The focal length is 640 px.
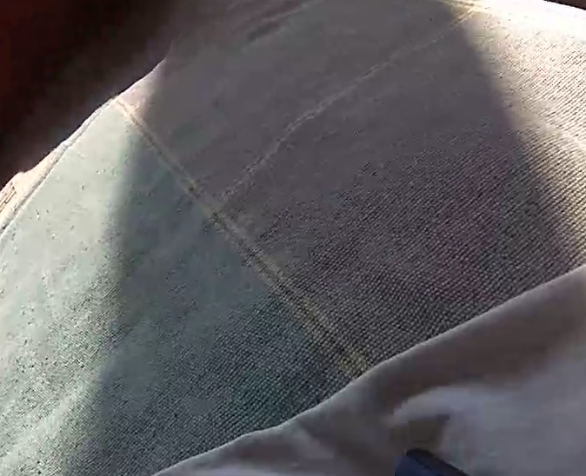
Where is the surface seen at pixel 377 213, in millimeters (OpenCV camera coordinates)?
(27, -8, 206)

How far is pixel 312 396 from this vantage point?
0.572 ft

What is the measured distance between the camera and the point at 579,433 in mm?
129

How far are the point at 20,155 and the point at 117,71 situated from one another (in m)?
0.107

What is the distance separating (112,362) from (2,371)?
8.9 cm

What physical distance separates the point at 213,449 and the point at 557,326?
104 mm

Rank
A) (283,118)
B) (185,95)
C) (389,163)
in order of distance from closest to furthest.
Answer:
(389,163) → (283,118) → (185,95)

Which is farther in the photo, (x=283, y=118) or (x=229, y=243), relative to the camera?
(x=283, y=118)

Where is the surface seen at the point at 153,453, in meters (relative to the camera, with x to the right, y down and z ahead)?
(-0.044, 0.070, 0.197)

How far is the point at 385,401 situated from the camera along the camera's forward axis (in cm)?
15.8

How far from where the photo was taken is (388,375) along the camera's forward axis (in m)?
0.162

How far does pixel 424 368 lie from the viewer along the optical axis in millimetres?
158

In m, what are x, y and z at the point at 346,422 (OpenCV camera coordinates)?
(0.014, 0.047, 0.161)

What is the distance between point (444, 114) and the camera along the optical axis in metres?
0.225

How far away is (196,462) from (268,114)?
160mm

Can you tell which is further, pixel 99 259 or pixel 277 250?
pixel 99 259

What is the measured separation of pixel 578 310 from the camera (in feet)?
0.482

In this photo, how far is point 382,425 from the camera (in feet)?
0.509

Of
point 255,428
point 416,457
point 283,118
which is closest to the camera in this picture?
point 416,457

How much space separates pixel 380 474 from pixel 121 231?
19.0 centimetres

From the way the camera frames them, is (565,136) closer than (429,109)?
Yes

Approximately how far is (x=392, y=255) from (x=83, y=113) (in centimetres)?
32.3

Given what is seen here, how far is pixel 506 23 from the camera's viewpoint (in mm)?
261
